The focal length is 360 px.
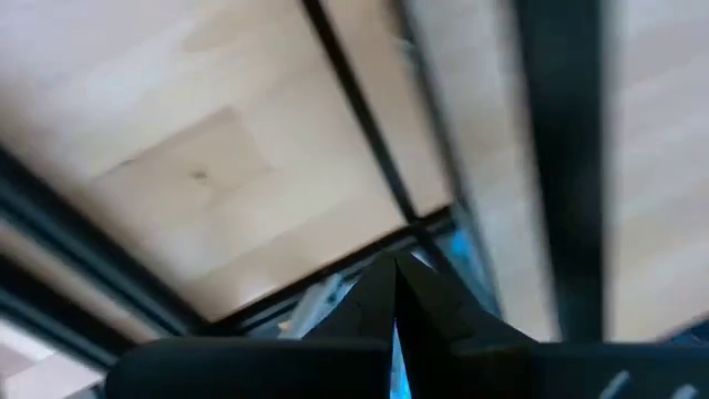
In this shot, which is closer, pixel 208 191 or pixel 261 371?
pixel 261 371

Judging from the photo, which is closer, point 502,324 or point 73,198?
point 502,324

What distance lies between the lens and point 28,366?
0.866 feet

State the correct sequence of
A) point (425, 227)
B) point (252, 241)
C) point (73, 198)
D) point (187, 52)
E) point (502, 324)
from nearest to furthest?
1. point (502, 324)
2. point (187, 52)
3. point (73, 198)
4. point (252, 241)
5. point (425, 227)

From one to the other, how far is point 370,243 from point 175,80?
0.174 m

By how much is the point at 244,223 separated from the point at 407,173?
0.120 m

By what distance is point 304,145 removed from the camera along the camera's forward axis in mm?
228

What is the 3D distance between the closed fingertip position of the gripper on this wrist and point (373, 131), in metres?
0.142

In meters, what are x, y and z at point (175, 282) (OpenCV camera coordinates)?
(-0.132, 0.057, 0.259)

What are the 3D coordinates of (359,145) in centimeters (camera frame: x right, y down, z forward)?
(0.1, -3.8, 23.8)

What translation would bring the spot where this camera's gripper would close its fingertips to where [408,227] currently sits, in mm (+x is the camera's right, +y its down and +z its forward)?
(30, 0, 177)

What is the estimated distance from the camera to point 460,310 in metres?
0.068

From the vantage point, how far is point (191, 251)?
0.818ft

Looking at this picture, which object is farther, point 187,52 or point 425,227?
point 425,227

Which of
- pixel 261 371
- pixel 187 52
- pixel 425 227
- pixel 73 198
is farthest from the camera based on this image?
pixel 425 227

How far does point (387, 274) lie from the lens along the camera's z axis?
8.7 cm

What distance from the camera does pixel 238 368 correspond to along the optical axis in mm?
35

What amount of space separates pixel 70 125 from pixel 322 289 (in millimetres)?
191

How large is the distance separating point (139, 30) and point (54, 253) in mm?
138

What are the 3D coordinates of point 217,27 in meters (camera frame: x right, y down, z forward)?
(-0.071, -0.090, 0.181)

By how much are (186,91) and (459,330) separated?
7.54 inches

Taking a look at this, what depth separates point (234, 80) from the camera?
0.644ft

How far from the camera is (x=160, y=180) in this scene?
0.710 ft

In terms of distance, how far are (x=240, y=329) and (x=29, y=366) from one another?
15.4cm

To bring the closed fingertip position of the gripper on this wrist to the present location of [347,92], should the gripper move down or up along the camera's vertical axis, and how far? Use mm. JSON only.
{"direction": "up", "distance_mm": 86}

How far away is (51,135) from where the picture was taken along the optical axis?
189 millimetres

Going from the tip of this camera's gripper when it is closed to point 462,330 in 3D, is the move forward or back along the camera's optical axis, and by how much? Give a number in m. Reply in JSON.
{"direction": "back", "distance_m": 0.049}
